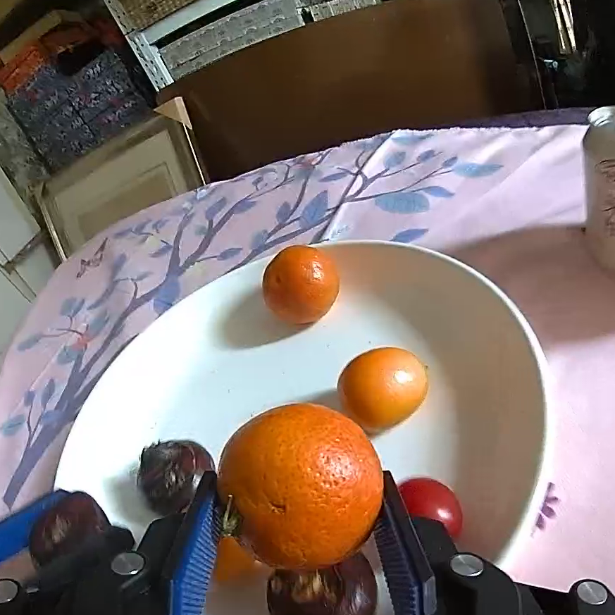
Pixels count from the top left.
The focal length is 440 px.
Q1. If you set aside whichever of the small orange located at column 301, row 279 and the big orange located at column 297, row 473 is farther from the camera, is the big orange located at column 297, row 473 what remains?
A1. yes

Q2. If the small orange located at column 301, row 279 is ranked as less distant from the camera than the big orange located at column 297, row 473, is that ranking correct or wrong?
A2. wrong

